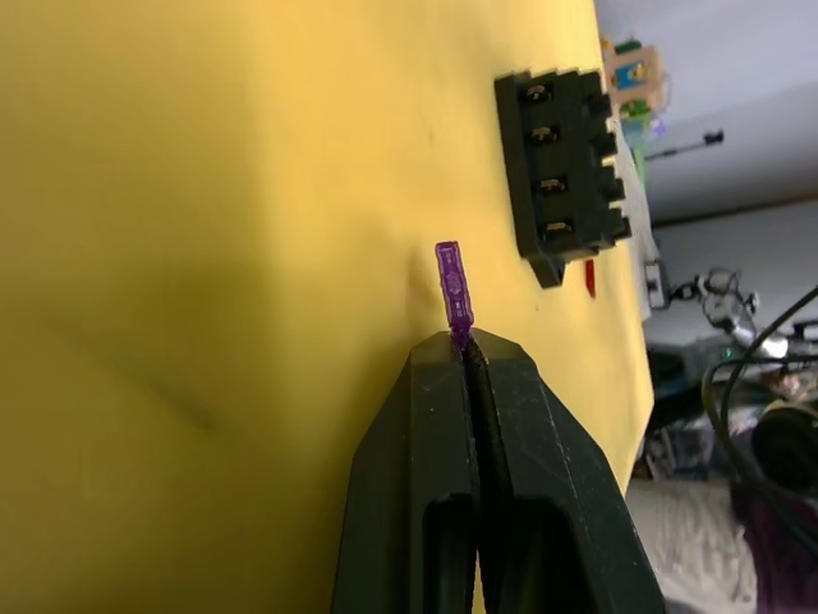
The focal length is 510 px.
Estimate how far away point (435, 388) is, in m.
0.071
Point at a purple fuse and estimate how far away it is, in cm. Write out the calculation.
Pixel: (454, 283)
Opposite edges: (446, 242), (466, 348)
Size in the image = √((466 - 446)² + (348 - 242)²) = 108 px
Real size ≈ 2.1 cm
Depth = focal length · real size / size in the image = 510 · 2.1 / 108 = 9.9 cm
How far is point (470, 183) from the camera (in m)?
0.152
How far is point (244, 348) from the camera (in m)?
0.070
